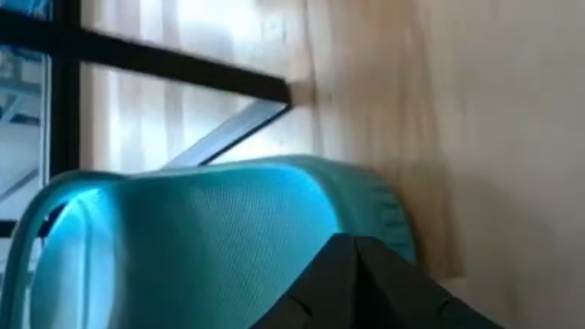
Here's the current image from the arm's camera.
> Tell me the distance from the camera to point [567, 105]. (in inches) Round it. Say it as you would aloud.
Four inches.
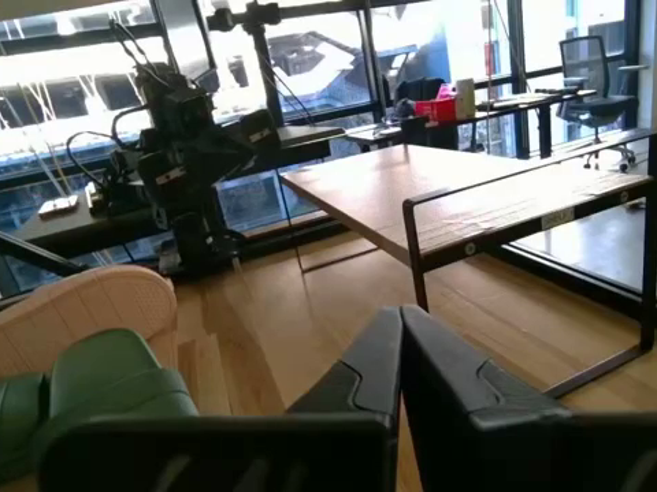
> Tell me the distance from the camera to point [400, 239]. (in inches) Round it. Say it as you would aloud.
Eleven inches.
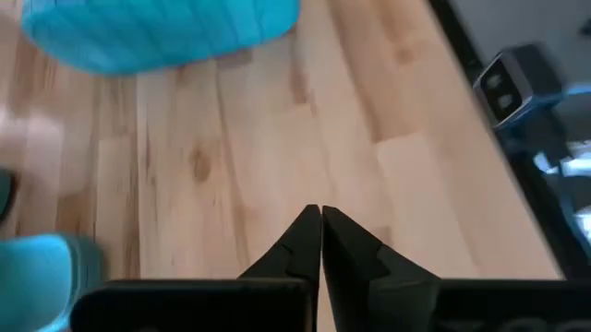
> Tell me the distance from the camera to point [443, 184]. (in inches) Round it. Say it as you would aloud.
Nine inches.
